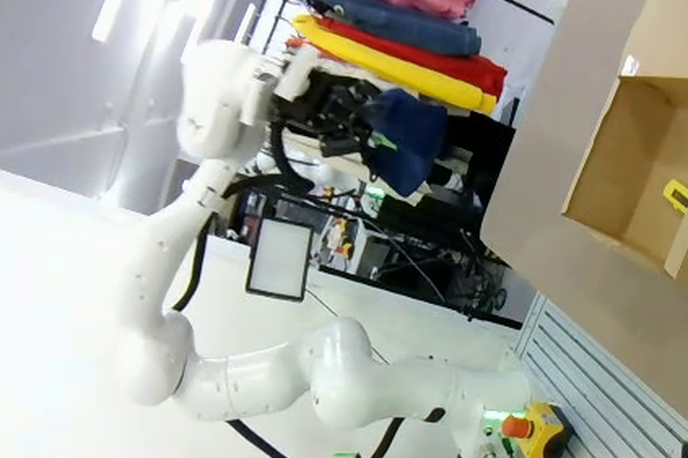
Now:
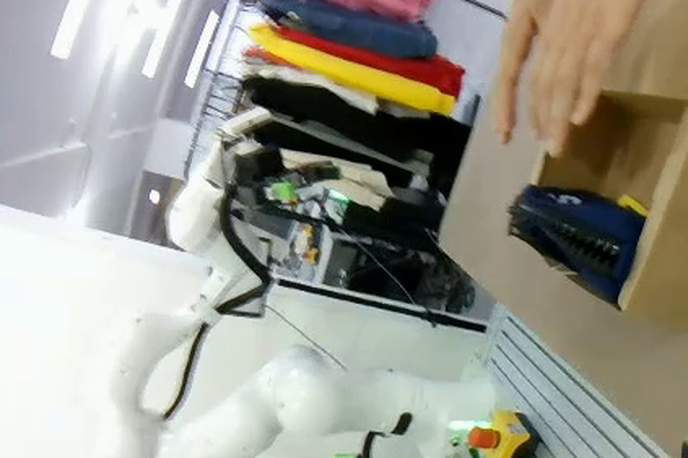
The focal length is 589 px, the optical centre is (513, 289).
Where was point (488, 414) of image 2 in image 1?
[523, 406]
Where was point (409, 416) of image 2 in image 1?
[440, 409]
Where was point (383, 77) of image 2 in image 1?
[425, 73]
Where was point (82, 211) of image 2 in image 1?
[115, 194]
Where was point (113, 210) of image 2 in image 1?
[146, 193]
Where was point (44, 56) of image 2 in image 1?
[84, 37]
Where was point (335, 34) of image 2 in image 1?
[379, 29]
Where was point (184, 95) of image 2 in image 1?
hidden
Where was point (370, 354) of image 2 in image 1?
[404, 343]
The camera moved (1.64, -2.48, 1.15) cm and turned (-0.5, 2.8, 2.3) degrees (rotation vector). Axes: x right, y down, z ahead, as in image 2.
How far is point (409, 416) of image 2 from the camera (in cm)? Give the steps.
In image 1: (440, 409)
Lens distortion: small
With the camera's turn undone = (440, 409) rotated by (0.5, -2.8, -2.3) degrees = (416, 408)
Shift in y = 408 − 416 = -8 px, too small to triangulate
Depth by eye ≈ 98.0 cm
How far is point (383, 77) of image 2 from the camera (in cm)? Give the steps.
In image 1: (425, 73)
Lens distortion: too large to triangulate
Depth by eye ≈ 186.0 cm
